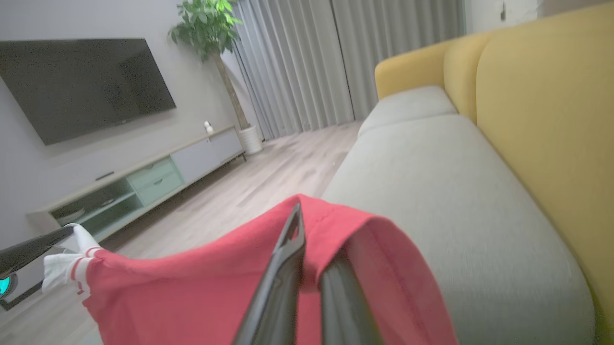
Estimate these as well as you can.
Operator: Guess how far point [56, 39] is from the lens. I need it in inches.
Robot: The camera is 66.8 in from point [56, 39].
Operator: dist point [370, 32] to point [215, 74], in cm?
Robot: approx 214.4 cm
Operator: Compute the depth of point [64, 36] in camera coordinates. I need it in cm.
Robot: Its depth is about 179.2 cm.
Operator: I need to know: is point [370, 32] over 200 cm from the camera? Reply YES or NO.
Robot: YES
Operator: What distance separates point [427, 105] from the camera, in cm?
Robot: It's 149.0 cm away.
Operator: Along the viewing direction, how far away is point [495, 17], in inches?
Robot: Roughly 62.0 in.
